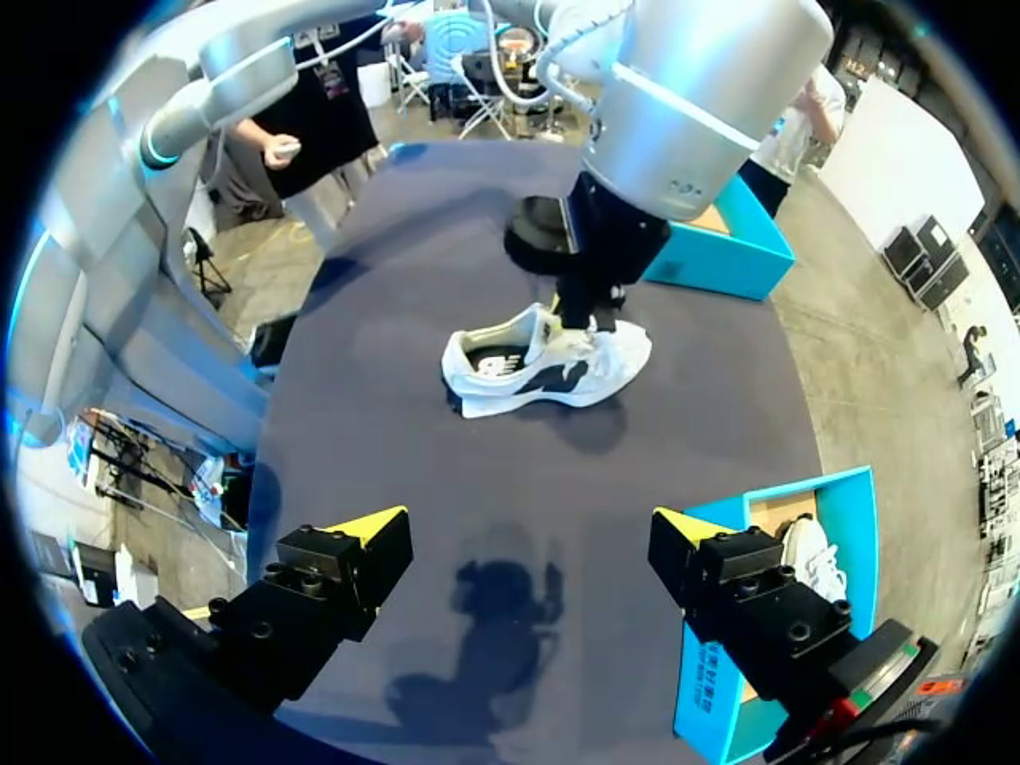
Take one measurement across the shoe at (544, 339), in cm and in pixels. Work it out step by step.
Actual size ≈ 12.5 cm
Opposite edges: (541, 304), (551, 399)
Size in pixels = √((551 - 541)² + (399 - 304)²) = 96 px
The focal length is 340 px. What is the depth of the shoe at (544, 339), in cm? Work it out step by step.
Depth = focal length × actual size / size in pixels = 340 × 12.5 / 96 = 44.3 cm
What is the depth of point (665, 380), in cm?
49.4
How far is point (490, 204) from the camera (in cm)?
64.7
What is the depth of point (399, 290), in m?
0.533
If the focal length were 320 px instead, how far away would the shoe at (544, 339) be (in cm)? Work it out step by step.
Depth = focal length × actual size / size in pixels = 320 × 12.5 / 96 = 41.7 cm
